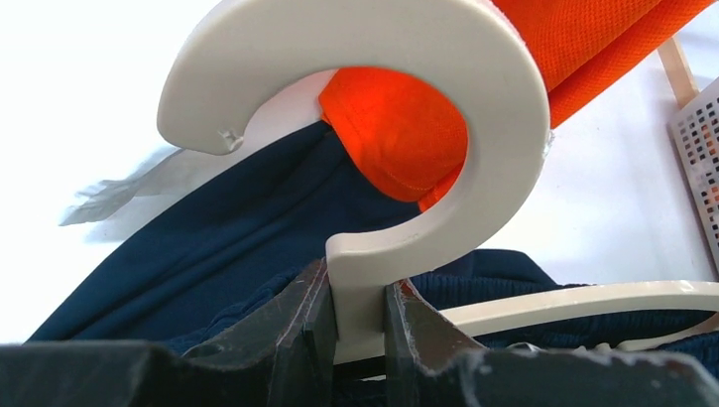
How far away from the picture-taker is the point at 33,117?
289mm

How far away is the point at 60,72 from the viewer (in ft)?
0.999

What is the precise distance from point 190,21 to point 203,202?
16.3 centimetres

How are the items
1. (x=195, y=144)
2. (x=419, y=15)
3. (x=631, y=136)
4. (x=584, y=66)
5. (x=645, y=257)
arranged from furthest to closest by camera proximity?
(x=631, y=136) > (x=645, y=257) > (x=584, y=66) > (x=195, y=144) > (x=419, y=15)

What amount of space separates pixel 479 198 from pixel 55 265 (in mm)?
272

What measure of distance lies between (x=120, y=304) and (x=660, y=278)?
516 millimetres

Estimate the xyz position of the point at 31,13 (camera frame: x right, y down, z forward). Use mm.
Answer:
(-229, -132, 311)

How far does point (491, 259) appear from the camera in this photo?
1.201 ft

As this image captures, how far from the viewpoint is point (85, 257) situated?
27.3 cm

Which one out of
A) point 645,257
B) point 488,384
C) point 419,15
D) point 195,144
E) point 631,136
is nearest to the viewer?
point 488,384

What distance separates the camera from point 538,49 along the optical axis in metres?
0.184

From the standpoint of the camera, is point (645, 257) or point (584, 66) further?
point (645, 257)

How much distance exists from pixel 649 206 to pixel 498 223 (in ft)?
1.591

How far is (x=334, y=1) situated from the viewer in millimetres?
75

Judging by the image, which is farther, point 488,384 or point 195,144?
point 195,144

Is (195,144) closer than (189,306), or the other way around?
(195,144)

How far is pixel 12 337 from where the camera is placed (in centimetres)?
24.7

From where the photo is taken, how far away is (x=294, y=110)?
35.8 centimetres

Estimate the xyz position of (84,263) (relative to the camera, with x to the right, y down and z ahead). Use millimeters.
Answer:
(-172, 38, 272)

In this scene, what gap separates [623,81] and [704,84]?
18.6cm

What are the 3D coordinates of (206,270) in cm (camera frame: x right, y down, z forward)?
(-9.7, 4.3, 27.4)

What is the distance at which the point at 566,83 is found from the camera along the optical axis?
7.45 inches

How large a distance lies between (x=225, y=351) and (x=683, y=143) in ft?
2.070
